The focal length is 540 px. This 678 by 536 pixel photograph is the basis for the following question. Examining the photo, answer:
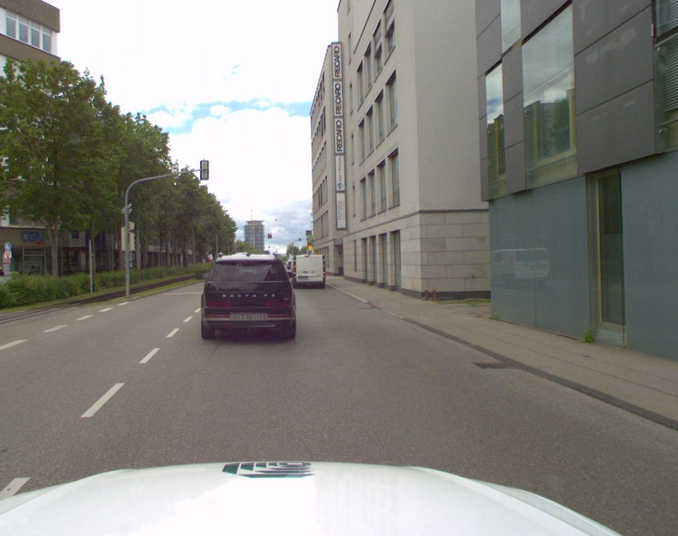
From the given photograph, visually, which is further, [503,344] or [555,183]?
[555,183]

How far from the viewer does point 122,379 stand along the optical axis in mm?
6925

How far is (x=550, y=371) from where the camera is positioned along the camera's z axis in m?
7.97

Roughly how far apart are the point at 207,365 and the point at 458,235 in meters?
15.0

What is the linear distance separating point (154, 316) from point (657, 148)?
43.1 ft

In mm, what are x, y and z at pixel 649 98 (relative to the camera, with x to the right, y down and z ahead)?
(4423, -2457, 8632)

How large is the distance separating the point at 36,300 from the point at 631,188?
75.0ft

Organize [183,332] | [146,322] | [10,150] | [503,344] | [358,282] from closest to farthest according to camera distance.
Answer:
[503,344]
[183,332]
[146,322]
[10,150]
[358,282]

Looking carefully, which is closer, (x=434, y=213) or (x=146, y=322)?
(x=146, y=322)

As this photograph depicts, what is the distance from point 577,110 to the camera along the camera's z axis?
10415 millimetres

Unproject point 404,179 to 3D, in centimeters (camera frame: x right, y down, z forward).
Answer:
(252, -370, 2331)

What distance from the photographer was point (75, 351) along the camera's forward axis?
9335mm

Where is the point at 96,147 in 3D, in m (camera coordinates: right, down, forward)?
(-15.29, -7.43, 31.99)

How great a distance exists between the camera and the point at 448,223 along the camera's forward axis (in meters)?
21.1

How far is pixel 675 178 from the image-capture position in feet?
27.4

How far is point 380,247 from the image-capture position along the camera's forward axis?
28.9m

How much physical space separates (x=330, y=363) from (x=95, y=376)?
3.43m

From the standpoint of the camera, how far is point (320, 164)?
199 feet

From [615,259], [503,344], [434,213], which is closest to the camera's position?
[615,259]

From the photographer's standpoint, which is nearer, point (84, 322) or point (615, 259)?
point (615, 259)

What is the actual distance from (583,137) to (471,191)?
10539 mm

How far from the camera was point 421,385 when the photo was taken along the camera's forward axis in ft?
22.9

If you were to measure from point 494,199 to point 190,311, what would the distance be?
959 centimetres
